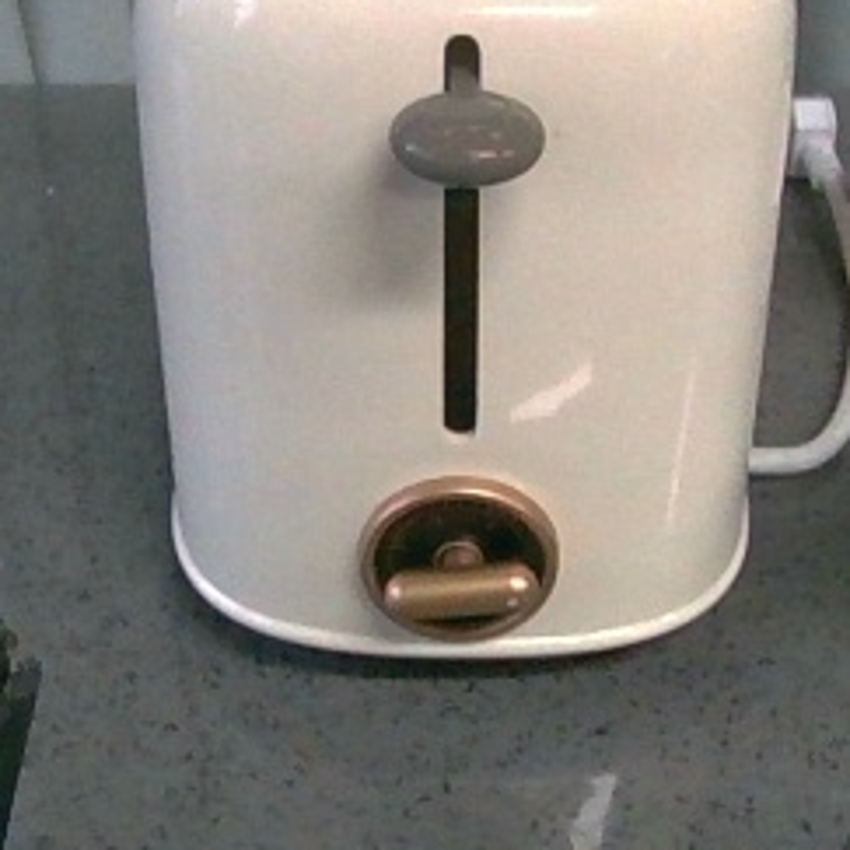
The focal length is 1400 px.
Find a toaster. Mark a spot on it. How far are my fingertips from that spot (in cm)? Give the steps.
Where the fingertips would meet: at (566, 601), depth ≈ 10.2 cm
Toaster: at (463, 120), depth ≈ 21.8 cm
Ahead = object depth - fingertip depth = 21.8 - 10.2 = 11.6 cm
Right of the fingertips ≈ -0.6 cm
Down from the fingertips ≈ -5.0 cm
Straight-line distance = √(ahead² + right² + down²) = √(11.6² + (-0.6)² + (-5.0)²) = 12.6 cm
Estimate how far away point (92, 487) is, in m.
0.369
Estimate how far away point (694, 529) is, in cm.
29.0
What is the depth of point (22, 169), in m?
0.543
